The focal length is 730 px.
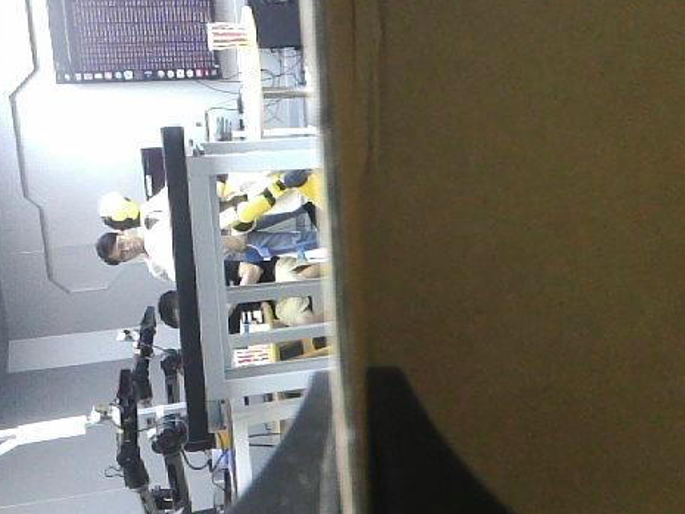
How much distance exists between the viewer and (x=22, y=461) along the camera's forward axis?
4249 millimetres

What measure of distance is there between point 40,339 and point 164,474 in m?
3.522

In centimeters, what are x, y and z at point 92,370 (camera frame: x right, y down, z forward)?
(-175.7, 79.6, 519.6)

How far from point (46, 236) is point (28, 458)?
1507 millimetres

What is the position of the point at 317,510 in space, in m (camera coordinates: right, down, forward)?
(-0.003, 0.027, 0.078)

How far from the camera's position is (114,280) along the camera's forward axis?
16.964ft

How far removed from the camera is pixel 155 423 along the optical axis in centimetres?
209.4

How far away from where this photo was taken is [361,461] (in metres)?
0.092

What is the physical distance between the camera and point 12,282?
5045 millimetres

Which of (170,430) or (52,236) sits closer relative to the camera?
(170,430)

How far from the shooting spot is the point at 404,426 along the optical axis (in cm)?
9.6

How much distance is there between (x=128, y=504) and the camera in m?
3.959

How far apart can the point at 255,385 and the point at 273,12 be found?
3390 millimetres

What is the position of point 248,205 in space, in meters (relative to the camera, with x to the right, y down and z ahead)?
(-0.382, -0.210, 2.949)

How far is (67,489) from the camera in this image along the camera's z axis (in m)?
4.049

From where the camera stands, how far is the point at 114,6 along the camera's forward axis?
15.315ft

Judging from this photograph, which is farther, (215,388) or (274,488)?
(215,388)

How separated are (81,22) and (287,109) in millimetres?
1428

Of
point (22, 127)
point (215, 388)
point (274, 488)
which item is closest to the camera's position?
point (274, 488)

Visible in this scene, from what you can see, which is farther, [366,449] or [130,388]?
[130,388]

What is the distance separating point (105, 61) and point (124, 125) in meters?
0.433

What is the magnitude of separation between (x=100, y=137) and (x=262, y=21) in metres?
1.354

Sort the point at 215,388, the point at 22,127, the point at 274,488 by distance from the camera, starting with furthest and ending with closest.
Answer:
the point at 22,127 → the point at 215,388 → the point at 274,488
